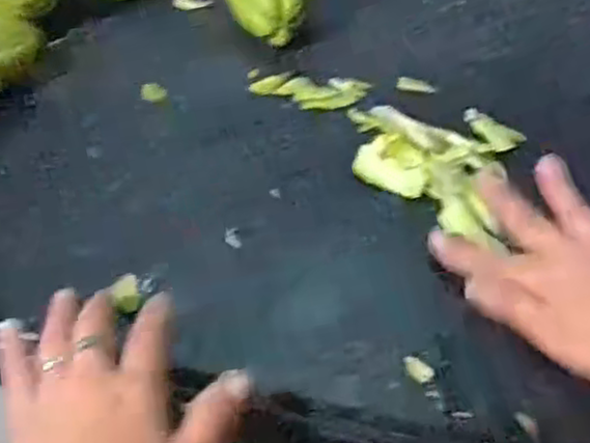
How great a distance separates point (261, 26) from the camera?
0.669 m

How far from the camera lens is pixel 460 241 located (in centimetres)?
48.3

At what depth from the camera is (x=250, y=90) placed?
0.646 m

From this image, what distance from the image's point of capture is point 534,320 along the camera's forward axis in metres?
0.411

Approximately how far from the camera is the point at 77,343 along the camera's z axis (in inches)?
13.80

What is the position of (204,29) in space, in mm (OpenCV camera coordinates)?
(-89, -190, 715)

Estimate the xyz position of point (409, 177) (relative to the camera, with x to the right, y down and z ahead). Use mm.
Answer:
(78, -31, 528)

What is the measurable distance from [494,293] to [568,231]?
0.212 ft

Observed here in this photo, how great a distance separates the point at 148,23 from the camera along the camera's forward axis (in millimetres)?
723

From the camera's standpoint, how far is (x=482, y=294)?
0.435 m

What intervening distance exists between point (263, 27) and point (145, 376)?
420 millimetres

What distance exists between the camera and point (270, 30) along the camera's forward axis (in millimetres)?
667

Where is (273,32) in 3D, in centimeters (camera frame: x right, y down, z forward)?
(-2.1, -17.2, 66.8)

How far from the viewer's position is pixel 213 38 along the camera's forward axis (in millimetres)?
705
